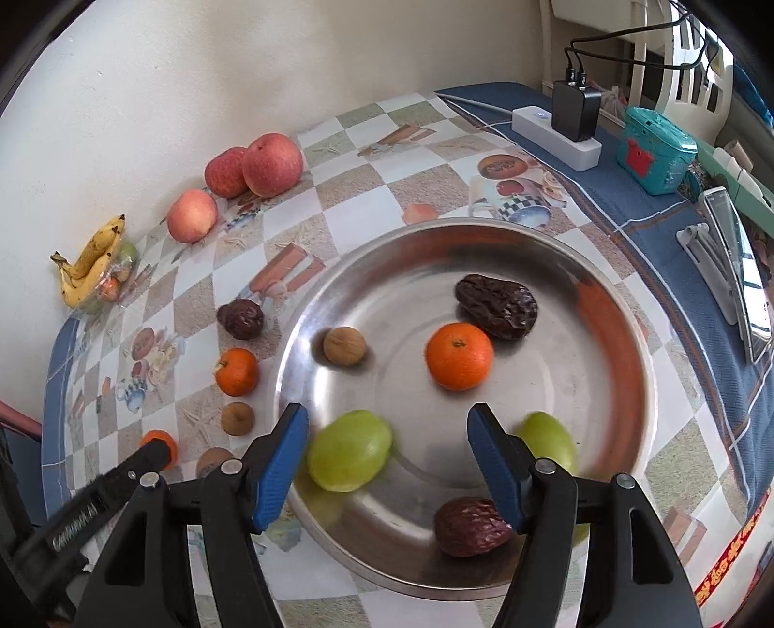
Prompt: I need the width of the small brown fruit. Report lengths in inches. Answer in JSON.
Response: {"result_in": 1.1}

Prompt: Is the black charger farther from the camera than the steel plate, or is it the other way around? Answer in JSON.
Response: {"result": "black charger"}

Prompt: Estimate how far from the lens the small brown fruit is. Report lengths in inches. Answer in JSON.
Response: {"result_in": 7.2}

